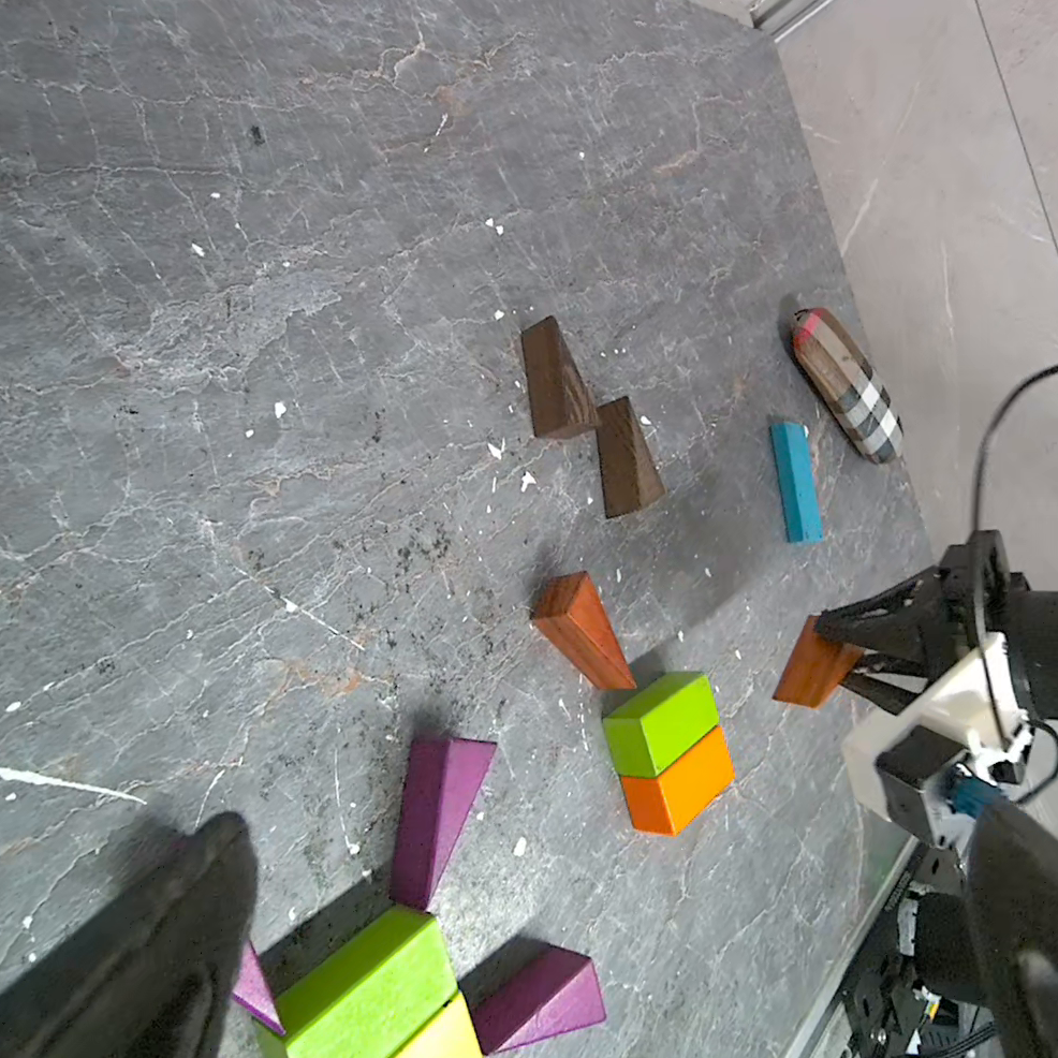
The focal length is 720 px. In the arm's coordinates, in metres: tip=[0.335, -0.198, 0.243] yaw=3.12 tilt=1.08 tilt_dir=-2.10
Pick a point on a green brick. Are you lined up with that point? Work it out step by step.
Green brick: at (368, 999)
Where the gripper would land if lowered straight down: (166, 813)
Gap right in the image ≈ 0.069 m
Gap up in the image ≈ -0.056 m
Image right, in the arm's axes = (cos(yaw), sin(yaw)) = (cos(3.12), sin(3.12)) = (-1.000, 0.022)
Image up, in the arm's axes = (-sin(yaw), cos(yaw)) = (-0.022, -1.000)
Move = gap right × image right + gap up × image up = 0.069 × (-1.000, 0.022) + (-0.056) × (-0.022, -1.000) = (-0.068, 0.058) m
Target = tip + move = (0.335, -0.198) + (-0.068, 0.058) = (0.267, -0.140) m
Distance to move = √((-0.068)² + 0.058²) = 0.089 m
Lined up (within 0.02 m)? 0.089 ≥ 0.02, so no
